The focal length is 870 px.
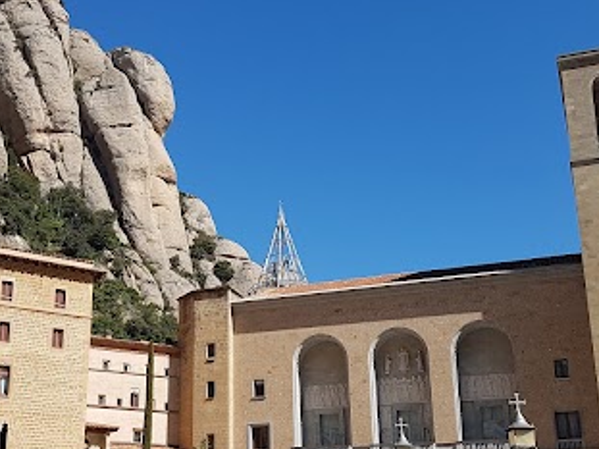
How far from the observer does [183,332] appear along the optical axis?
193 ft

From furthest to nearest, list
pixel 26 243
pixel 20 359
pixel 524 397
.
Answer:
1. pixel 26 243
2. pixel 524 397
3. pixel 20 359

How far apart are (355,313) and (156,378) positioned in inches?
606

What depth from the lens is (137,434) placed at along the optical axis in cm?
5870

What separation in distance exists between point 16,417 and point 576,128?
35131mm

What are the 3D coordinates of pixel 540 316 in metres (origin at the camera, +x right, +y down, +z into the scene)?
(13.89, 5.40, 51.37)

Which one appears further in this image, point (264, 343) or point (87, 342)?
point (264, 343)

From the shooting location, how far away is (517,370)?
5100cm

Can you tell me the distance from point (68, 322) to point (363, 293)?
21.1m

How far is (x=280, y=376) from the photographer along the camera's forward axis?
54756 mm

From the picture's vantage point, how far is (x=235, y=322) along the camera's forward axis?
56923 mm

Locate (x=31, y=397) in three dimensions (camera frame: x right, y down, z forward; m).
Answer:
(-11.65, 7.55, 37.15)

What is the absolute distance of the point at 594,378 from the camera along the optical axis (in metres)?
49.4

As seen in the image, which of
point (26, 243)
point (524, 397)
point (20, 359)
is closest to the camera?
point (20, 359)

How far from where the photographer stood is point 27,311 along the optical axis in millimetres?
38638

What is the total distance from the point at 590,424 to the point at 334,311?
636 inches

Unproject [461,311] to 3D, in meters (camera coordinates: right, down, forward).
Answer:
(9.63, 5.22, 52.74)

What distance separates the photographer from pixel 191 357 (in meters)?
56.9

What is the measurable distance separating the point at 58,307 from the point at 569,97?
32328 mm

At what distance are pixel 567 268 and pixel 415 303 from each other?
8.99m

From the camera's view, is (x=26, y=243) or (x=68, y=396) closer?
(x=68, y=396)

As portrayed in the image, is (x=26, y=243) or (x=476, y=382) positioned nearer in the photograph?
(x=476, y=382)

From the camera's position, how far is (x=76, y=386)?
125ft
